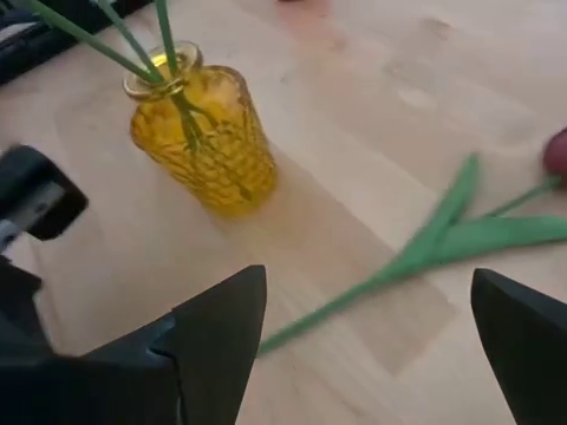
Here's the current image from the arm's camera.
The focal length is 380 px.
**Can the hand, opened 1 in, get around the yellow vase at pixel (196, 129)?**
No

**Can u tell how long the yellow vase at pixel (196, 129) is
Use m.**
Maybe 0.096 m.

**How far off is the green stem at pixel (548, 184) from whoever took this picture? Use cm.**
22.4 cm or so.

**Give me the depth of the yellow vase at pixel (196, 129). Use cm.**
Estimated at 20.7 cm.

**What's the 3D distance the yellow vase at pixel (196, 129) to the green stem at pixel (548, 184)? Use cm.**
Around 20.4 cm, point to point.

